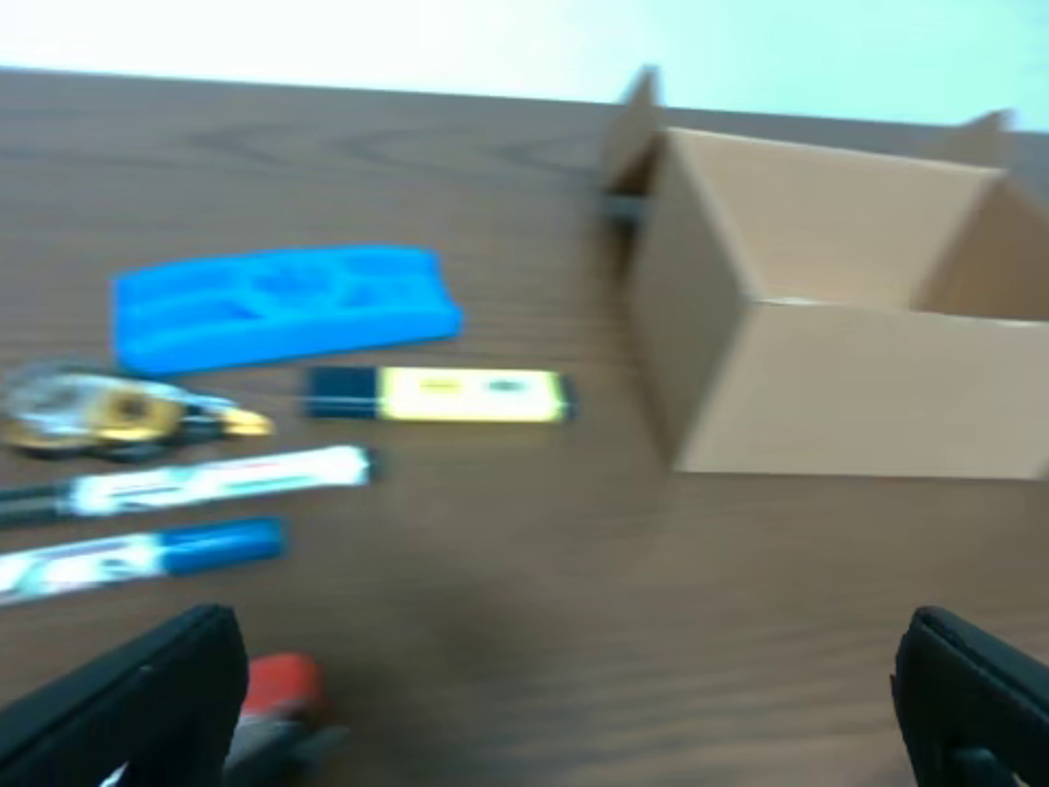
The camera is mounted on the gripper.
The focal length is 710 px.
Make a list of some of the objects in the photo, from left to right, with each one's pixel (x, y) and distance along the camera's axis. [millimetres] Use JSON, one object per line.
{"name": "blue plastic object", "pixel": [267, 307], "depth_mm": 312}
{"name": "yellow highlighter", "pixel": [331, 392], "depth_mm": 295}

